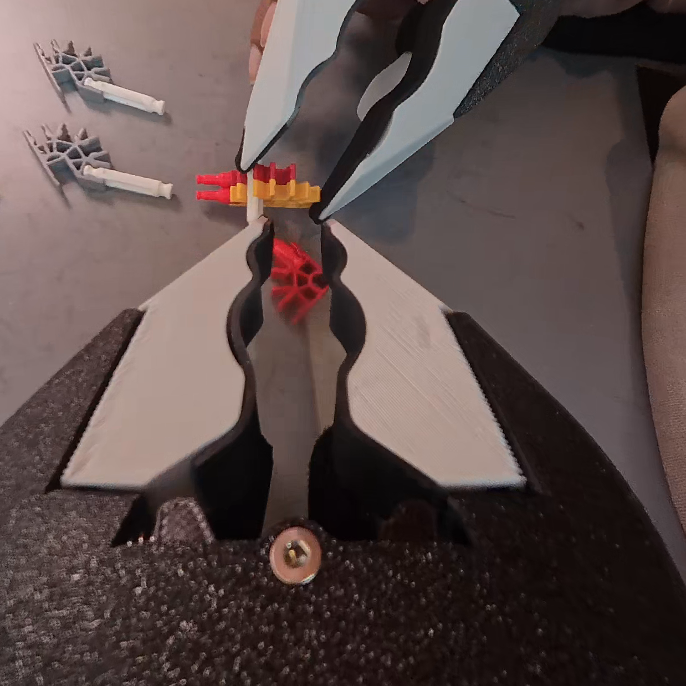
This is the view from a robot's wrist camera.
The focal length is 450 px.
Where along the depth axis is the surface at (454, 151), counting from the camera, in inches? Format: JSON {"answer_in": 8.6}
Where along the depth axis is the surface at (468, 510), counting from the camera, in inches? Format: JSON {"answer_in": 2.7}
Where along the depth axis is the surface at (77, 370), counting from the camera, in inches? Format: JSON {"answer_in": 3.1}
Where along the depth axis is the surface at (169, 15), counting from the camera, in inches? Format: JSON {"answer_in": 7.5}
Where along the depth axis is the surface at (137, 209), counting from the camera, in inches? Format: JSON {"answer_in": 6.4}
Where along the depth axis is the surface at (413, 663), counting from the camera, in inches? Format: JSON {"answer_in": 2.0}
